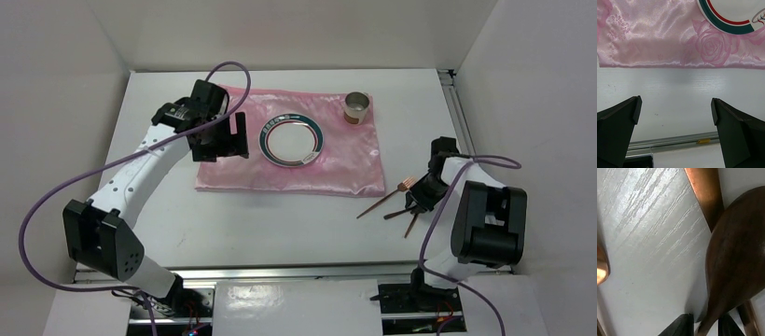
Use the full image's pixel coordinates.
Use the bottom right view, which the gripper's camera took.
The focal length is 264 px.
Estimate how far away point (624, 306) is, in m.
0.150
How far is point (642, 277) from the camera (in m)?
0.133
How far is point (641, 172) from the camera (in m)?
0.096
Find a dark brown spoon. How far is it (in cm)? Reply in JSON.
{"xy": [753, 248], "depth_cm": 10.1}
